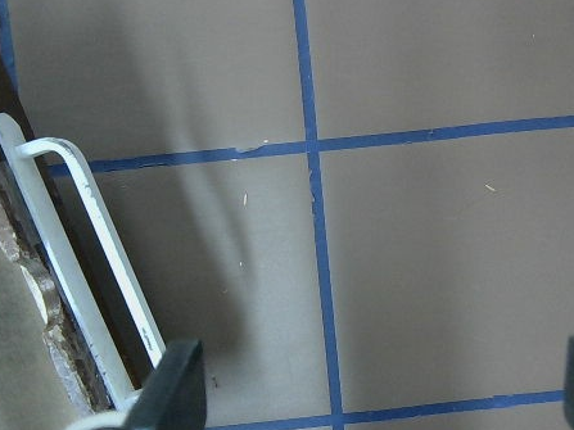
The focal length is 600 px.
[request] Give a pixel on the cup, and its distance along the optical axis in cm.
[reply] I can't find the cup in this picture.
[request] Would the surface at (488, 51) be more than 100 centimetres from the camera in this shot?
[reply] No.
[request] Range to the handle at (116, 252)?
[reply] 35.4 centimetres.
